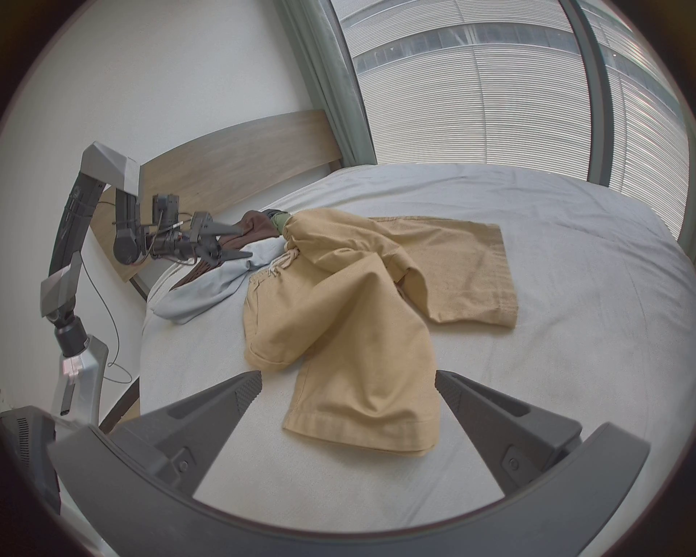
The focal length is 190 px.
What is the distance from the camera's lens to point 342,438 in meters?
0.129

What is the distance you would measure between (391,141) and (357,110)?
11.94 inches

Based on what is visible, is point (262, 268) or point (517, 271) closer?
point (517, 271)

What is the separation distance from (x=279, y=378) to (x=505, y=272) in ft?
1.055

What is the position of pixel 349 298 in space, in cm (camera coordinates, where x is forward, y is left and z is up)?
(16.6, -0.2, -1.8)

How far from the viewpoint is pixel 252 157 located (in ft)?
2.748

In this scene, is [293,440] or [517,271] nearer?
[293,440]

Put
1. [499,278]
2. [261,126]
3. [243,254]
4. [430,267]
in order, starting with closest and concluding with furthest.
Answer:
[499,278], [430,267], [243,254], [261,126]

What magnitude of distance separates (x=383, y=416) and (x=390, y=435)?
1.7 centimetres

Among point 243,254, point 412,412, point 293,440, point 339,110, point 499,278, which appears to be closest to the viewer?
point 412,412

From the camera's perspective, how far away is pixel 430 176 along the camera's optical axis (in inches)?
25.65

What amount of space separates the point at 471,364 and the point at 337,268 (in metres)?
0.209

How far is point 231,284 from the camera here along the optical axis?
387 millimetres

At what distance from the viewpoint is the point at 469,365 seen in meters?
0.151

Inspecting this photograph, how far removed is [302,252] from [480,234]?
32.6 centimetres

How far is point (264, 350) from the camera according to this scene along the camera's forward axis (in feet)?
0.572

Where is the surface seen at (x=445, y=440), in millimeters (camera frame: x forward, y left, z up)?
(110, -79, -130)

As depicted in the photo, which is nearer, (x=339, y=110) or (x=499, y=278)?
(x=499, y=278)

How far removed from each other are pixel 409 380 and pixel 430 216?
1.140ft

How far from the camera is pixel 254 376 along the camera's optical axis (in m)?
0.080

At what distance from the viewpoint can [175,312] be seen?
32.5 centimetres

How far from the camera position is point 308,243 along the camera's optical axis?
1.042 ft

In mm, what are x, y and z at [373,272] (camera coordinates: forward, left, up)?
(158, -22, 5)
